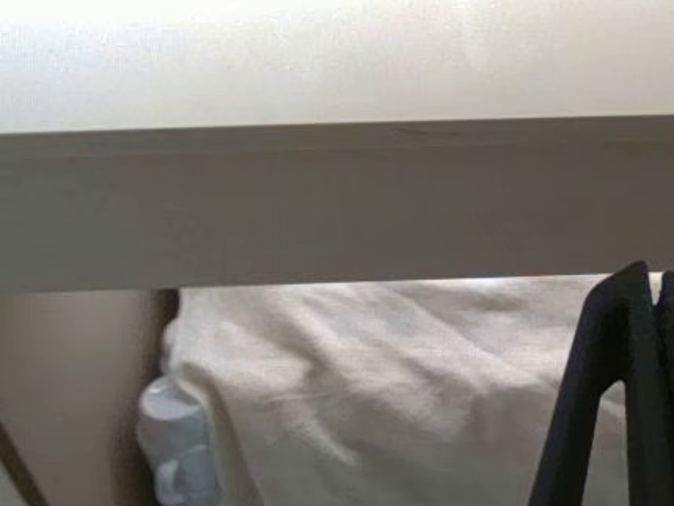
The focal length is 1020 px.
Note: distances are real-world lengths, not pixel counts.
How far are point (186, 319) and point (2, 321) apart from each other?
0.219 metres

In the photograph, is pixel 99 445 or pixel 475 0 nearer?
pixel 475 0

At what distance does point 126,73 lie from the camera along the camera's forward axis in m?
0.569

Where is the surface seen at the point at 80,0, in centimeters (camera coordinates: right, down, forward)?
(-14.1, -14.4, 65.0)

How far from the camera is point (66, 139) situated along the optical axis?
0.533 meters

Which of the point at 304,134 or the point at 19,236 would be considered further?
the point at 19,236

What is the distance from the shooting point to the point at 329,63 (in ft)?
1.812

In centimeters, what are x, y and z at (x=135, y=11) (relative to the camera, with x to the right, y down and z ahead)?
(-10.8, -13.4, 62.7)

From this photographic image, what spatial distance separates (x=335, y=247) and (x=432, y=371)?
288mm

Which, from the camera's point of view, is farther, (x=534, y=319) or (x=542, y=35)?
(x=534, y=319)

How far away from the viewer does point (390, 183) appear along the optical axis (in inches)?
20.47

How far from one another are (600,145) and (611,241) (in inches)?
2.36

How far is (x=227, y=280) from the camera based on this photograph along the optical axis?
1.901ft

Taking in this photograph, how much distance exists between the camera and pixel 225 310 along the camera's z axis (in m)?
0.889

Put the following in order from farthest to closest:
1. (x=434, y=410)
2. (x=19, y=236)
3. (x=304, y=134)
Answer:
(x=434, y=410), (x=19, y=236), (x=304, y=134)

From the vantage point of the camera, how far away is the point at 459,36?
55.8cm

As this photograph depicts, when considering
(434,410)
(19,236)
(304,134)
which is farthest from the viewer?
(434,410)

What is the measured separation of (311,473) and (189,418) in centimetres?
10.3

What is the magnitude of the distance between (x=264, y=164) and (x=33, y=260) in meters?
0.146

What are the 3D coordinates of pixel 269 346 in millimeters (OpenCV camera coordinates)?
(-51, 76, 854)

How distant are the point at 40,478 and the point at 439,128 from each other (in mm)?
399

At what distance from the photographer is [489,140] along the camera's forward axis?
49.6 cm

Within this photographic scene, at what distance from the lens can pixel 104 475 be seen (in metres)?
0.821
